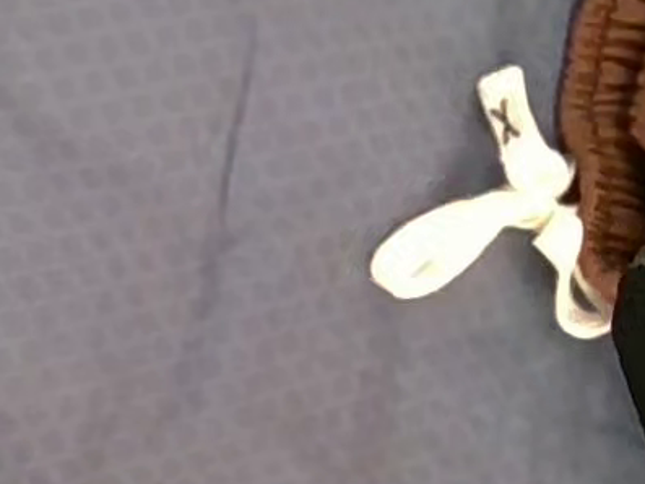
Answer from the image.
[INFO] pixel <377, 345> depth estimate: 11 inches
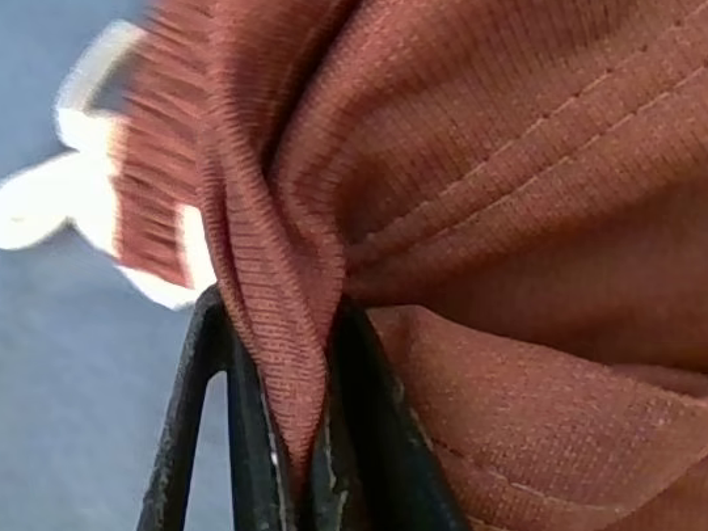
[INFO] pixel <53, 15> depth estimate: 9 inches
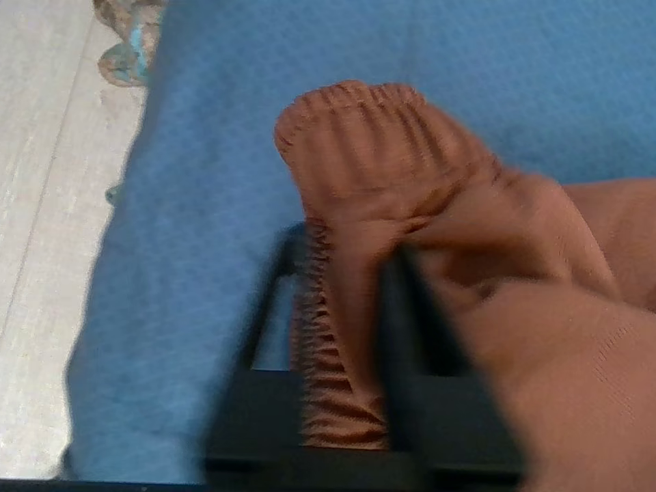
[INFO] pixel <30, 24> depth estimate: 30 inches
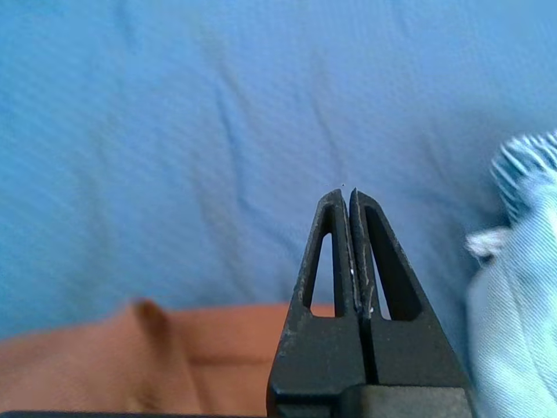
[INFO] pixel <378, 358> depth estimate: 3 inches
